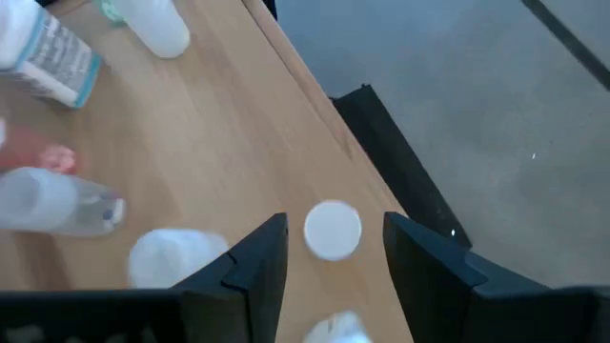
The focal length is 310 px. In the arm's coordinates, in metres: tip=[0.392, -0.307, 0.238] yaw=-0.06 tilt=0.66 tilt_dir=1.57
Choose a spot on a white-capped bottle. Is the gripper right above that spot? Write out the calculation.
White-capped bottle: pixel (333, 229)
Where the gripper would land: (335, 243)
Offset right in the image ~ -0.002 m
Offset up in the image ~ 0.010 m
Image right, in the arm's axes = (cos(yaw), sin(yaw)) = (cos(-0.06), sin(-0.06)) = (0.998, -0.060)
Image up, in the arm's axes = (-sin(yaw), cos(yaw)) = (0.060, 0.998)
Move = offset right * image right + offset up * image up = -0.002 * (0.998, -0.060) + 0.010 * (0.060, 0.998) = (-0.001, 0.010) m
New position = tip + move = (0.392, -0.307) + (-0.001, 0.010) = (0.391, -0.297) m
Distance to move = sqrt((-0.001)**2 + 0.010**2) = 0.010 m
Lined up (within 0.02 m)? 0.010 < 0.02, so yes
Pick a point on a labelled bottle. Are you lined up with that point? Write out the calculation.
Labelled bottle: pixel (48, 51)
Where the gripper would land: (335, 243)
Offset right in the image ~ -0.179 m
Offset up in the image ~ 0.115 m
Image right, in the arm's axes = (cos(yaw), sin(yaw)) = (cos(-0.06), sin(-0.06)) = (0.998, -0.060)
Image up, in the arm's axes = (-sin(yaw), cos(yaw)) = (0.060, 0.998)
Move = offset right * image right + offset up * image up = -0.179 * (0.998, -0.060) + 0.115 * (0.060, 0.998) = (-0.172, 0.126) m
New position = tip + move = (0.392, -0.307) + (-0.172, 0.126) = (0.220, -0.181) m
Distance to move = sqrt((-0.172)**2 + 0.126**2) = 0.213 m
Lined up (within 0.02 m)? 0.213 >= 0.02, so no
